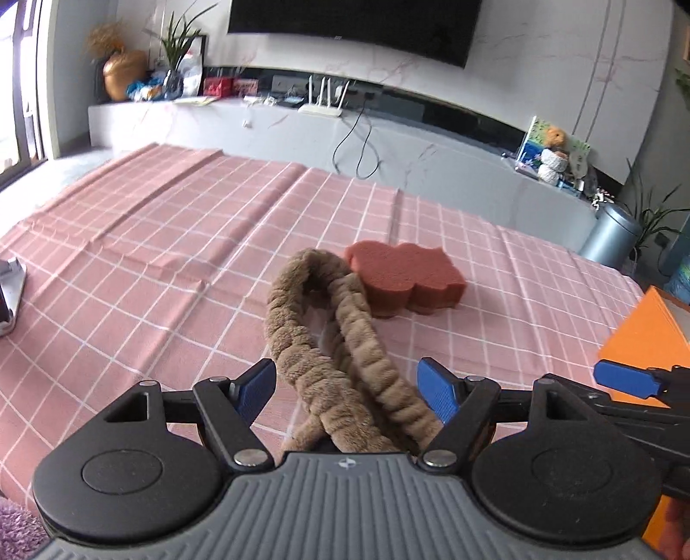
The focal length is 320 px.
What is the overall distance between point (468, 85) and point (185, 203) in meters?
1.503

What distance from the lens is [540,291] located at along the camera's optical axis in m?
0.388

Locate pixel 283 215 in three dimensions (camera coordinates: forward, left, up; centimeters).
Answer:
(40.4, 8.6, 9.7)

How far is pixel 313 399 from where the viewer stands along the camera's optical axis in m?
0.187

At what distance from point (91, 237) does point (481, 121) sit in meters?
1.683

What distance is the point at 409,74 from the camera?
1.319m

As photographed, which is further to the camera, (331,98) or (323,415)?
(331,98)

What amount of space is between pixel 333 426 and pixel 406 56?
1.659 m

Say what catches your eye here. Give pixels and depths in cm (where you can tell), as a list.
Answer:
- worktop (151, 259): 29.5 cm
- brown plush rope (341, 345)

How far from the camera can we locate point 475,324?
318 millimetres

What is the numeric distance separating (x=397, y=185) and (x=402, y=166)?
98 millimetres

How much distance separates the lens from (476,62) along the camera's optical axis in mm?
1191

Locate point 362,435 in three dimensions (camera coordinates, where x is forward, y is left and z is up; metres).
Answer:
(0.169, -0.007, -0.083)

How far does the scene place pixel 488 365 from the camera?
27.8 centimetres

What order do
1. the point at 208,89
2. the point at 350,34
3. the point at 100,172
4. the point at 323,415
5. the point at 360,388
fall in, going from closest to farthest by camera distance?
the point at 323,415, the point at 360,388, the point at 100,172, the point at 350,34, the point at 208,89

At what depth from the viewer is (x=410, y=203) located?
49.7cm

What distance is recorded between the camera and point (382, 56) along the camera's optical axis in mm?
1280

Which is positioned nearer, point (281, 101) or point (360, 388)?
point (360, 388)
